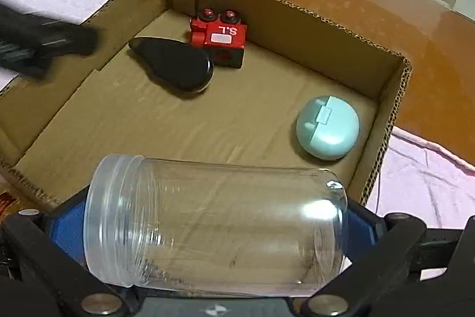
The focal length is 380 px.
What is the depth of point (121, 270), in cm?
12.0
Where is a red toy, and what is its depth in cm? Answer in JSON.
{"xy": [218, 33], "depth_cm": 34.0}
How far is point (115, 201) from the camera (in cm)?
12.4
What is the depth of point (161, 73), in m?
0.328
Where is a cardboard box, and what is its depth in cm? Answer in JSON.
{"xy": [47, 135], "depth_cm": 29.7}
